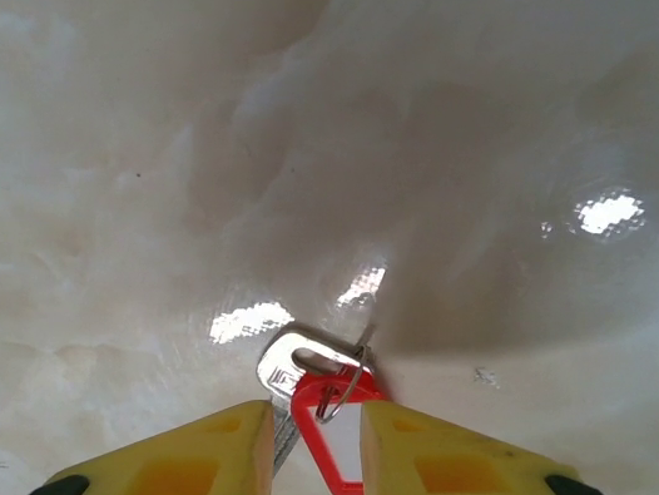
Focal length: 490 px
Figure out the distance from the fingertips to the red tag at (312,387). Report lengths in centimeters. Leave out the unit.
1.6

